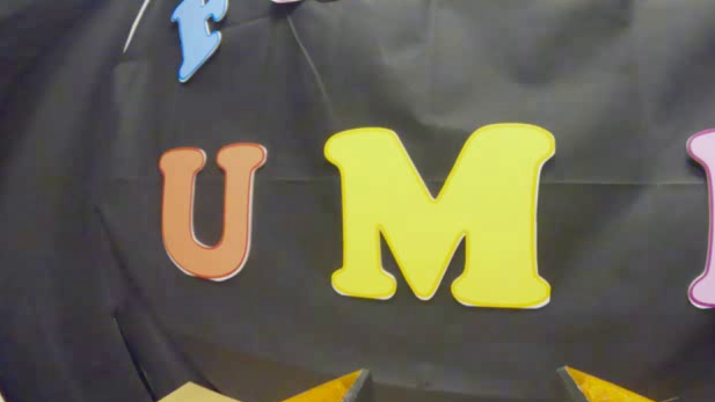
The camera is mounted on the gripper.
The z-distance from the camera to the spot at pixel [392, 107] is 539 millimetres.
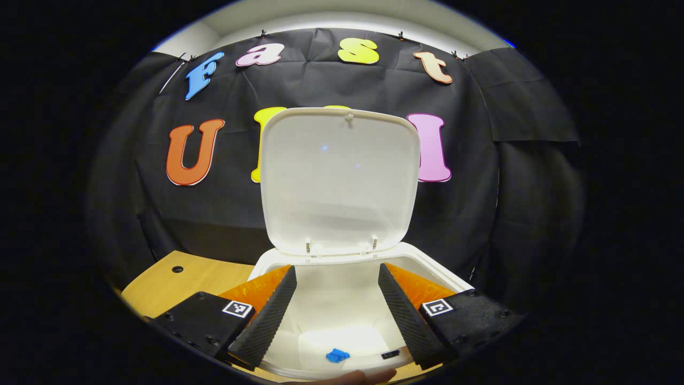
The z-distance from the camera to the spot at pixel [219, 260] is 502 millimetres.
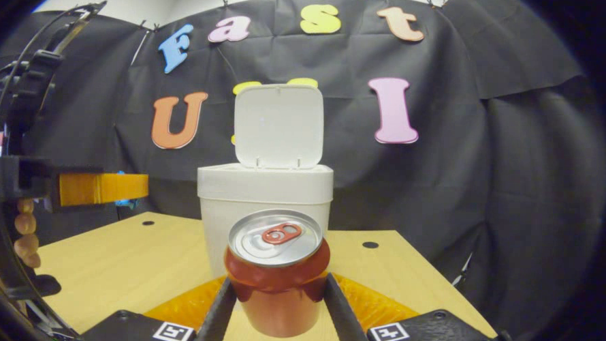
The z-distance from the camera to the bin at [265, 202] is 281 millimetres.
